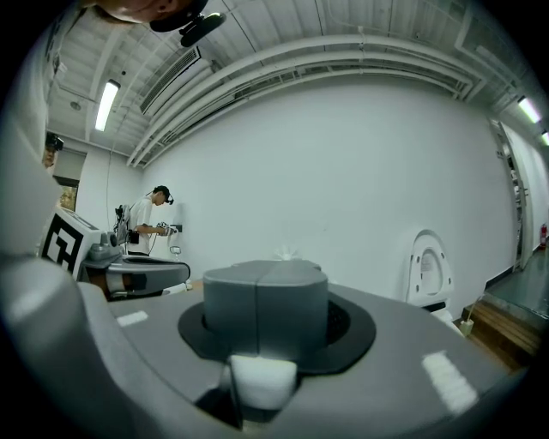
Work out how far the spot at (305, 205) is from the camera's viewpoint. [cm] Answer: That's 95.1 centimetres.
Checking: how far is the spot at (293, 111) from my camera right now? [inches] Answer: It's about 41.4 inches away.
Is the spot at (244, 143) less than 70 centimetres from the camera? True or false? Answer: False
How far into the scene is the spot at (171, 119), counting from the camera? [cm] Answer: About 127.8 centimetres.
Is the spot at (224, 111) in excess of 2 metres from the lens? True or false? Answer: False
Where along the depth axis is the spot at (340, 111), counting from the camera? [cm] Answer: The spot at (340, 111) sits about 89.5 centimetres away.
